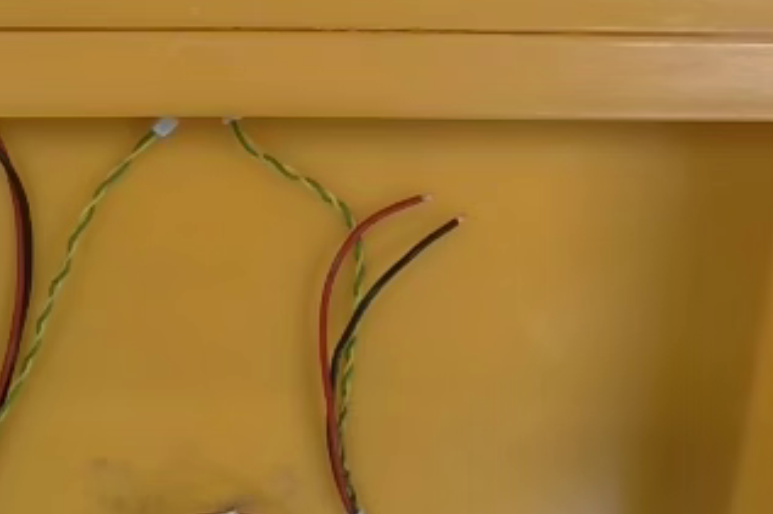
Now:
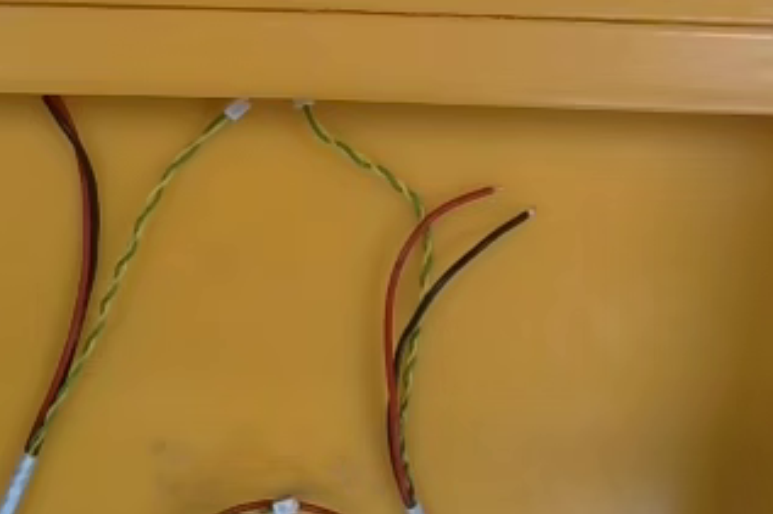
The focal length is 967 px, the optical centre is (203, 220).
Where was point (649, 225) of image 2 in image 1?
[575, 229]
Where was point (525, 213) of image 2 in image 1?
[454, 220]
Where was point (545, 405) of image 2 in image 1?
[481, 409]
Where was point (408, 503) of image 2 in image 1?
[350, 510]
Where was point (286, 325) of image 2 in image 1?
[223, 338]
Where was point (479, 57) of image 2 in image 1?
[388, 71]
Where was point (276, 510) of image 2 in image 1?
out of view
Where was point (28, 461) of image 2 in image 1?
out of view
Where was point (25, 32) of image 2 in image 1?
out of view
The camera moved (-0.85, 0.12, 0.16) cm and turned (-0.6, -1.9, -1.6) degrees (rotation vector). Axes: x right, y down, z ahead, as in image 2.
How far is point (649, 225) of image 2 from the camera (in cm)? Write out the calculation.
In image 1: (575, 229)
Lens distortion: small
Without the rotation = (575, 229) rotated by (0.6, 1.9, 1.6) degrees = (612, 230)
Shift in x = 612 - 649 = -37 px
Pixels from centre = 612 - 203 = 409 px
Depth = (focal length * move right - pixels from centre * move ahead) / shift = (967 * (-0.85) - 409 * 0.16) / (-37) = (-821.95 - 65.44) / (-37) = -887.39 / (-37) = 24.0 cm
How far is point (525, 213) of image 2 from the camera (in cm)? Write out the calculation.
In image 1: (454, 220)
Lens distortion: small
Without the rotation = (454, 220) rotated by (0.6, 1.9, 1.6) degrees = (489, 217)
Shift in x = 489 - 525 = -36 px
Pixels from centre = 489 - 203 = 286 px
Depth = (focal length * move right - pixels from centre * move ahead) / shift = (967 * (-0.85) - 286 * 0.16) / (-36) = (-821.95 - 45.76) / (-36) = -867.71 / (-36) = 24.1 cm
